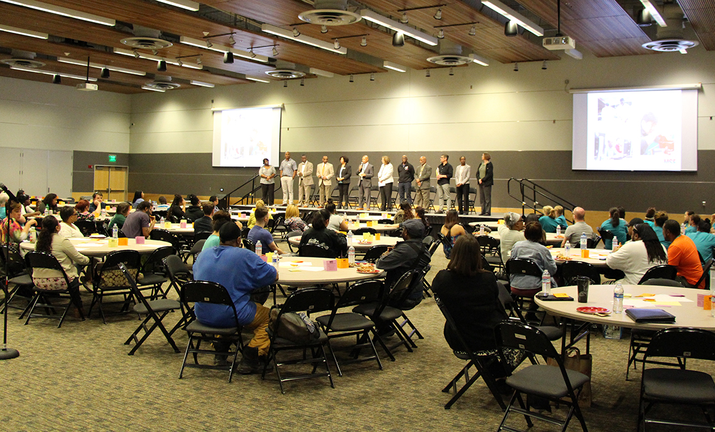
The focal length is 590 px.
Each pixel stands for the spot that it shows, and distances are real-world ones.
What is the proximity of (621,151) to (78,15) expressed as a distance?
544 inches

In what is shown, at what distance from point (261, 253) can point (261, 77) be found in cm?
1514

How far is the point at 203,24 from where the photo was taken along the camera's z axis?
13.2 m

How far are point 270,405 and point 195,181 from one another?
2070cm

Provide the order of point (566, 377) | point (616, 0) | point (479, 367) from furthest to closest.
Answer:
point (616, 0), point (479, 367), point (566, 377)

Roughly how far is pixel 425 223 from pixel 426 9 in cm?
495

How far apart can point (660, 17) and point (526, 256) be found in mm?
8326

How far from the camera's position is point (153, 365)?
16.3 feet

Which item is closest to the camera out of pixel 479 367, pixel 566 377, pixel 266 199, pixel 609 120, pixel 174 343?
pixel 566 377

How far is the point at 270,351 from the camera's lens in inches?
179

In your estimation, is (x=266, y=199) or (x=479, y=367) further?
(x=266, y=199)

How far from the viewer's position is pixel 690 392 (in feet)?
10.6

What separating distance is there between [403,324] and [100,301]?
3295 mm

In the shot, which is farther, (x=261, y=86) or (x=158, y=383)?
(x=261, y=86)

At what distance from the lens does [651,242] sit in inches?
225

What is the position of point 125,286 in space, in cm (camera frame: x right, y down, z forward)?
(-251, 75, 633)

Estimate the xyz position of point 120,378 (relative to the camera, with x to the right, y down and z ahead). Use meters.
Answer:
(-1.86, 1.27, 4.60)

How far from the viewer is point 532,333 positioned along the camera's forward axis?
10.5 feet

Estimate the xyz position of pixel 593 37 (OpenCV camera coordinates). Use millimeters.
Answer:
(5662, -4275, 14109)

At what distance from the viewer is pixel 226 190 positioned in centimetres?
2280

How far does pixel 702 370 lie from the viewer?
4.88m

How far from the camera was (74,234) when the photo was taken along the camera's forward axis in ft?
24.6
